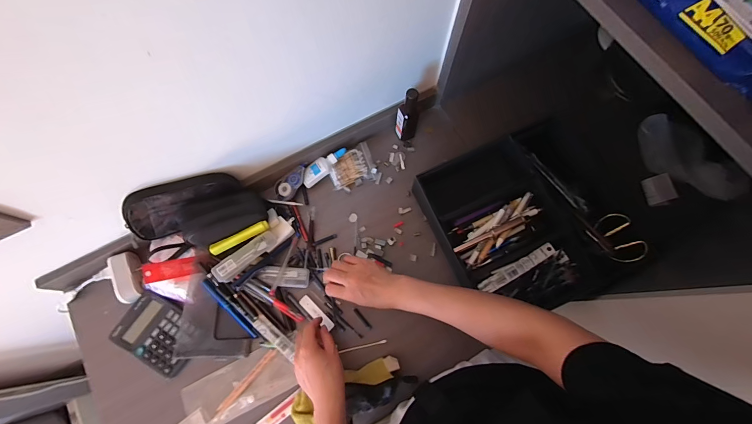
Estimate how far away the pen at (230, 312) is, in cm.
58.1
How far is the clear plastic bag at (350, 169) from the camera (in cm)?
68.3
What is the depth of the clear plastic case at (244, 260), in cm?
58.6
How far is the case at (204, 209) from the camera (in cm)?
57.8
